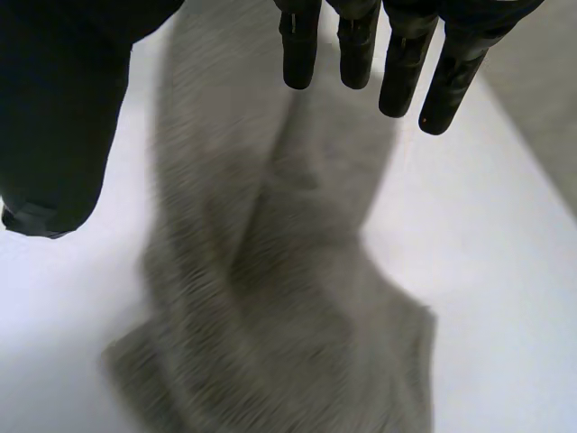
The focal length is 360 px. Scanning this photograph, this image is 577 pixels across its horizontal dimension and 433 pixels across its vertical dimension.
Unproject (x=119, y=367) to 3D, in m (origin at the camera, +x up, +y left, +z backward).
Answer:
(-0.088, 0.094, -0.200)

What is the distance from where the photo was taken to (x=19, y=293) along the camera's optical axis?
0.644 ft

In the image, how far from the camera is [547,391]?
35.0 centimetres

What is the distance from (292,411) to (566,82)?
27.26 inches

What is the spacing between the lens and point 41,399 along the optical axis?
17.9 cm

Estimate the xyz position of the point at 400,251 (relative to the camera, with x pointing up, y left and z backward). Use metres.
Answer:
(-0.037, -0.113, -0.349)

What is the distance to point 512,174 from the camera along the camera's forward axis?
56.1 centimetres

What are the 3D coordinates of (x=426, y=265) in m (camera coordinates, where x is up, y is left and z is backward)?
(-0.052, -0.142, -0.356)

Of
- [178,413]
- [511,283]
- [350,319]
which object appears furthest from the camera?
[511,283]

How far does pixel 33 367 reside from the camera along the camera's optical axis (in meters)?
0.18

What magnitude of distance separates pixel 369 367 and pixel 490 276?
0.22 meters

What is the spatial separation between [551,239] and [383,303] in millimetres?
374

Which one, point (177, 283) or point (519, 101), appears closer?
point (177, 283)

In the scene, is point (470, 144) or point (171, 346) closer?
point (171, 346)

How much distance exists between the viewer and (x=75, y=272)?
0.689 feet

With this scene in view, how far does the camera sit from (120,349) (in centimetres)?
20.4

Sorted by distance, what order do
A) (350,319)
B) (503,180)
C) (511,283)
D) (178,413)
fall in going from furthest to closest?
(503,180) > (511,283) > (350,319) > (178,413)

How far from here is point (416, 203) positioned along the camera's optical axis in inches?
15.50

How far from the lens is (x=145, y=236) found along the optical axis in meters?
0.24

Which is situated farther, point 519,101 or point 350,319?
point 519,101

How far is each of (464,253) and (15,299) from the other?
15.82 inches

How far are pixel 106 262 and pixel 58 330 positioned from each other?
45 millimetres

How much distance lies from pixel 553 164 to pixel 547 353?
1.266 feet
